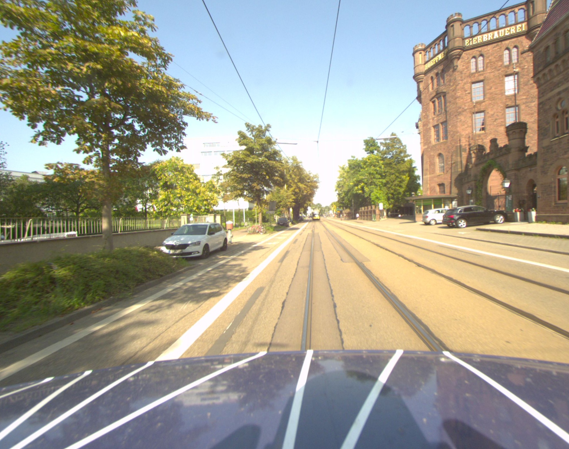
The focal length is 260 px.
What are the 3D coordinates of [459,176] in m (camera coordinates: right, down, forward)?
(20.04, -5.50, 28.25)

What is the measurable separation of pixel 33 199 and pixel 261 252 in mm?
33031

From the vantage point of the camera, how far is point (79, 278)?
581cm

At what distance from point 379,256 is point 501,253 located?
4.54 metres

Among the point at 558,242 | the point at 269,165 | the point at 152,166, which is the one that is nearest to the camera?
the point at 558,242

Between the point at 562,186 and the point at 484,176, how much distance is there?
938 cm

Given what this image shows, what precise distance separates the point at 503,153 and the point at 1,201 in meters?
51.0

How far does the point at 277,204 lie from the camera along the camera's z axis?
36.7m

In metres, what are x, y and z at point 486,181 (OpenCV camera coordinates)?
(19.26, -4.05, 23.26)

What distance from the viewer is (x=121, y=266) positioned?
6.78 metres

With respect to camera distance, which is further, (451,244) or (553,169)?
(553,169)

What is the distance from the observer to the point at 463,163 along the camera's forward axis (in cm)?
2793

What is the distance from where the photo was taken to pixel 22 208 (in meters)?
28.4

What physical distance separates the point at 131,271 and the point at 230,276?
2.42 metres

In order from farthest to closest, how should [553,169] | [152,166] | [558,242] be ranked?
[152,166], [553,169], [558,242]

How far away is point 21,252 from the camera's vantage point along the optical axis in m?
9.13

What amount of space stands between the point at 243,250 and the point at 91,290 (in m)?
8.84

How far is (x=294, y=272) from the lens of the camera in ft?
25.7

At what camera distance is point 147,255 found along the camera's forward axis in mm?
8372

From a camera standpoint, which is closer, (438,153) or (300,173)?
(438,153)

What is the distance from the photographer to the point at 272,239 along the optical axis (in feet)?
65.8

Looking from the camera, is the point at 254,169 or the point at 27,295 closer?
the point at 27,295

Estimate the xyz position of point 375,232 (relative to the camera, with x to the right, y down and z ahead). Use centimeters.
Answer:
(764, 62, 2132)
